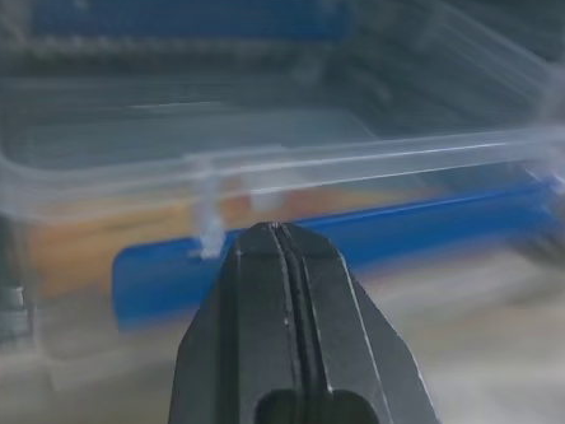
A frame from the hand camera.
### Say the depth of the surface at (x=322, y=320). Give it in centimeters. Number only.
6.7

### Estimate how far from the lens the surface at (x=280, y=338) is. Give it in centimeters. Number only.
6.4

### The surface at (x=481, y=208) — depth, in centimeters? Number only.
17.7

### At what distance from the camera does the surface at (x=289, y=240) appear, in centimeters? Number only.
8.4

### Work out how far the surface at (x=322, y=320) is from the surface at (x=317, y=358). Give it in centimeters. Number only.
0.6

